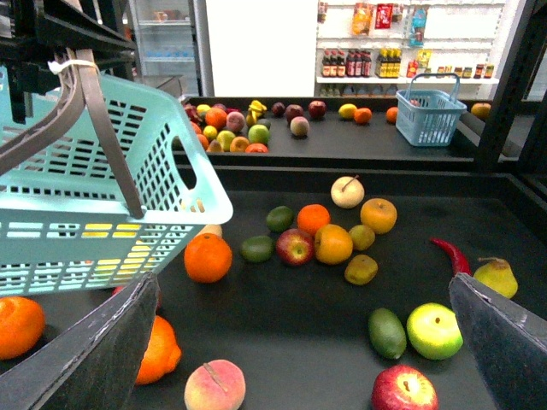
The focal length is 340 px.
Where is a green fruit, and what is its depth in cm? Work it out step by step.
Pixel: (386, 330)
Opposite edges: (381, 308), (393, 359)
Apparent span = sqrt((393 - 381)^2 + (359 - 308)^2) = 52 px
Physical span: about 7.8 cm
Depth = focal length * physical span / apparent span = 340 * 7.8 / 52 = 51.0 cm
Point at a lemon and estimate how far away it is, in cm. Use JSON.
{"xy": [346, 111], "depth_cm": 153.8}
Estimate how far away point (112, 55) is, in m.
0.321
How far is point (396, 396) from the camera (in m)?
0.425
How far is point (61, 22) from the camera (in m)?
0.252
